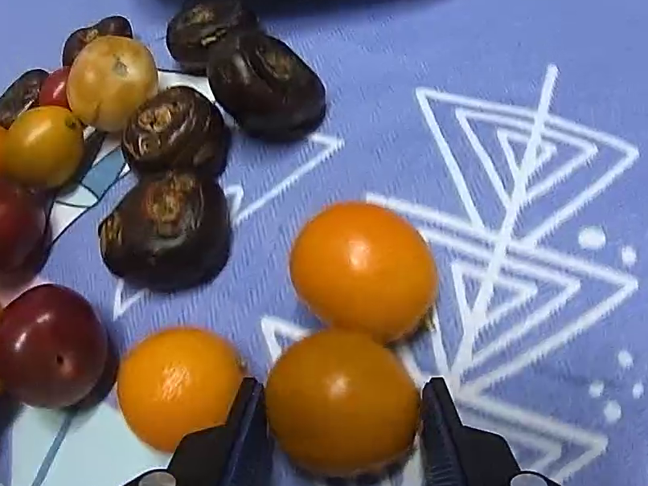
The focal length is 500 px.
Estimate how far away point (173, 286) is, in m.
0.159
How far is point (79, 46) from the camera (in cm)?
20.9
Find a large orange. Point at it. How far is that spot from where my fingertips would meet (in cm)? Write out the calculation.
Where the fingertips would meet: at (350, 402), depth ≈ 12.9 cm
Large orange: at (362, 268), depth ≈ 12.3 cm
Forward = object depth − fingertip depth = 12.3 − 12.9 = -0.6 cm
Right of the fingertips ≈ 0.3 cm
Down from the fingertips ≈ -3.6 cm
Straight-line distance = √(forward² + right² + down²) = √((-0.6)² + 0.3² + (-3.6)²) = 3.7 cm
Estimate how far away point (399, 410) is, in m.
0.106
